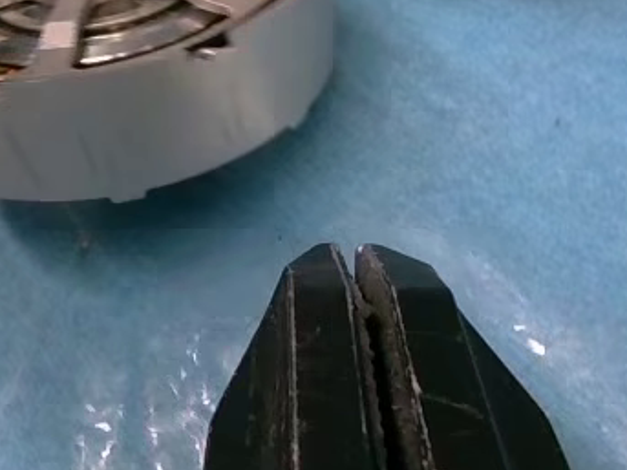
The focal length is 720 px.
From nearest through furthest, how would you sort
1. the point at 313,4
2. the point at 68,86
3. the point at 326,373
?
1. the point at 326,373
2. the point at 68,86
3. the point at 313,4

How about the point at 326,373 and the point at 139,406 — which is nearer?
the point at 326,373

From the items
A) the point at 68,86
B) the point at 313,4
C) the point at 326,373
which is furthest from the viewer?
the point at 313,4

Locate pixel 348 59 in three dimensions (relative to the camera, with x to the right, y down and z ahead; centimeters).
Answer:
(0.7, -3.8, 15.6)

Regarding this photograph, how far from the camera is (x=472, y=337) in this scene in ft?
0.247

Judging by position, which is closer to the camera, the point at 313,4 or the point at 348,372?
the point at 348,372

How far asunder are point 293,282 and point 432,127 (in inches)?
2.59

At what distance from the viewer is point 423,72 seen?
5.84 inches

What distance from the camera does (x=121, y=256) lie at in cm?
14.0

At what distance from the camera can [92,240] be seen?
5.67 inches

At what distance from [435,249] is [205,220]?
1.77 inches

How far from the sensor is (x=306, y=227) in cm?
13.2

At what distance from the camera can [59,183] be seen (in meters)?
0.116

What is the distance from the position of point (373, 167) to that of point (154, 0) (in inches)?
1.98

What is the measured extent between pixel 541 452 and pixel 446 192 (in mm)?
70

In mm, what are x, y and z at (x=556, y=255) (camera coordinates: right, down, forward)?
(39, 3, 118)

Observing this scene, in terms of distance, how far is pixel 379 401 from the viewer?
0.070m

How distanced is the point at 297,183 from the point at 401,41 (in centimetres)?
4.1

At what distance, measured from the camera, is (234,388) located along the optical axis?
0.236 ft

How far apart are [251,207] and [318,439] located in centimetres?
8.1

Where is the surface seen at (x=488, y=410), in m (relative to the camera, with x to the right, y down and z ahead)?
(0.016, 0.016, 0.067)

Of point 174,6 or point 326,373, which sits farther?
point 174,6

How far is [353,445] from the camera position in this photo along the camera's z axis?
0.062 m
